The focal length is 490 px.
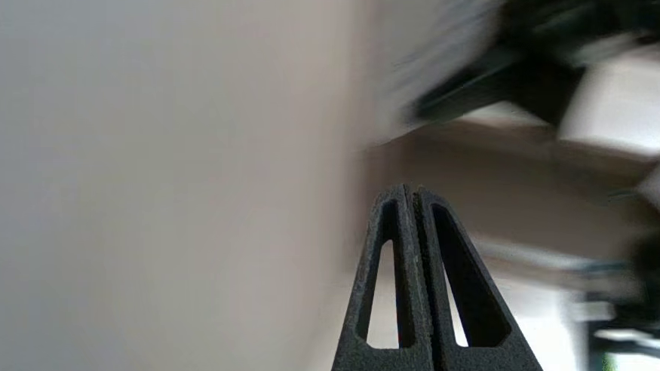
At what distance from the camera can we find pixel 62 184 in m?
0.31

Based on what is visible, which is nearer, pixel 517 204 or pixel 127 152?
pixel 127 152

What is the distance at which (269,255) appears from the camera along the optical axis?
0.67 meters

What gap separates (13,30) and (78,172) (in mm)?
90

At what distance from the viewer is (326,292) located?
1038mm

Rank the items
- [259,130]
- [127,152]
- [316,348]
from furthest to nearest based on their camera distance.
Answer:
[316,348] > [259,130] > [127,152]

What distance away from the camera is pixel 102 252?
13.99 inches

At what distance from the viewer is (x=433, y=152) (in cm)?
150.2

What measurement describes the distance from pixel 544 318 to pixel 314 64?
2.571 feet

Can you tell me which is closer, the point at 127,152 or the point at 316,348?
the point at 127,152

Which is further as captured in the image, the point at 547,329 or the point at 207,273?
the point at 547,329

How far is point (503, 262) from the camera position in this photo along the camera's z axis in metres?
1.17

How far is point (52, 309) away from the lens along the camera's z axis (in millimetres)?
319

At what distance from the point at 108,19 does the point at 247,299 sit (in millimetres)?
387

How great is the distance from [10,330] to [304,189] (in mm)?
498

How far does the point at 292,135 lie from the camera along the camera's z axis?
0.67 metres

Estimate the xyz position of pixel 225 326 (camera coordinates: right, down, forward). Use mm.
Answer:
(-121, 164, 574)

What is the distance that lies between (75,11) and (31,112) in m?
0.07

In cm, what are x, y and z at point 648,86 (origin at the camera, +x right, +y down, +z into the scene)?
(75.7, -23.7, 113.6)

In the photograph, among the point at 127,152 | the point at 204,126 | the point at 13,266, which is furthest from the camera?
the point at 204,126

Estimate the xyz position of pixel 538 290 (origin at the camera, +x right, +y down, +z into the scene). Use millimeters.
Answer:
(499, 252, 1135)

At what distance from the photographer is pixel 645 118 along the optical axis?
3.376 feet

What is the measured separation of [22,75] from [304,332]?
73.6 cm
